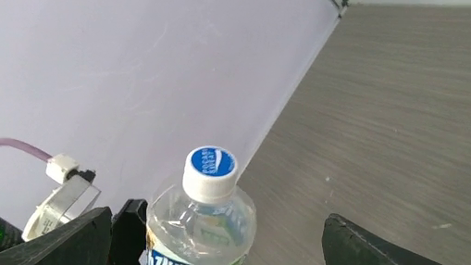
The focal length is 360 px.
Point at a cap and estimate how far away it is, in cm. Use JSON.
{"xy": [211, 167], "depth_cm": 20.2}
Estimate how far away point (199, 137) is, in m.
0.834
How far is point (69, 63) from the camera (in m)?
0.655
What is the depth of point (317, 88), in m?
0.759
